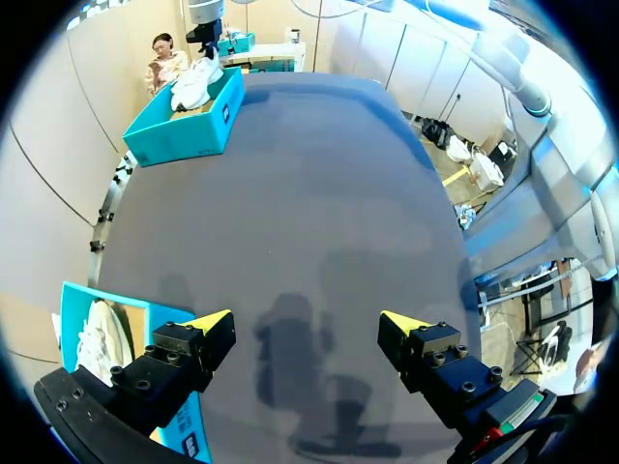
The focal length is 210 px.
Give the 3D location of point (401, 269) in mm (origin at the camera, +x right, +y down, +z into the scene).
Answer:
(196, 68, 391)

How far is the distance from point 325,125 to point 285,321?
1.837ft

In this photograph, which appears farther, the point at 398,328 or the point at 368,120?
the point at 368,120

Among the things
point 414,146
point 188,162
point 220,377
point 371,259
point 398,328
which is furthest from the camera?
point 414,146

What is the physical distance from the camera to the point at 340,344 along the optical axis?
0.323 meters

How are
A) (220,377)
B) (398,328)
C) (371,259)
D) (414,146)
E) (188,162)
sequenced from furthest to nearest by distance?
1. (414,146)
2. (188,162)
3. (371,259)
4. (220,377)
5. (398,328)

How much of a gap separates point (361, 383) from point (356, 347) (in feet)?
0.241

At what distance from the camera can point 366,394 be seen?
0.281 metres

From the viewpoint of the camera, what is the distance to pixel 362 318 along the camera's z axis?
34.5 centimetres

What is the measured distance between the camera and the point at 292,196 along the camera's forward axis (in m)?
0.445

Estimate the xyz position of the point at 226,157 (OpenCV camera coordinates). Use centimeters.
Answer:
(-21.6, -21.3, 48.7)

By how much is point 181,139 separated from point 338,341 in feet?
1.927

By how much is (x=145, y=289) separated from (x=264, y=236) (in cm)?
29.4

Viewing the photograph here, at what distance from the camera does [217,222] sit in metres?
0.405

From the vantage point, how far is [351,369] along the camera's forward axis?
30.3 cm

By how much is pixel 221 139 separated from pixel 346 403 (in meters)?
0.668

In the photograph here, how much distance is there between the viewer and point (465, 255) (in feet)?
1.367

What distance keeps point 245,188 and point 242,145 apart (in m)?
0.160

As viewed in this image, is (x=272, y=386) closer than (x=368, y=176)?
Yes

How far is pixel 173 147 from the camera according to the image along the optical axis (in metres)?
0.431

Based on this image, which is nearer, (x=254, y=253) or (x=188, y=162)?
(x=254, y=253)

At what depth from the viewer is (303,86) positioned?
2.300 feet

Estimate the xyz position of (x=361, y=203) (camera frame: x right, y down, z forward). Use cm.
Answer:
(12.2, -7.6, 45.2)
